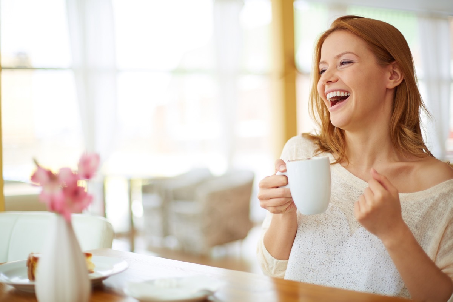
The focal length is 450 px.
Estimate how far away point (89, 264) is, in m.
0.846
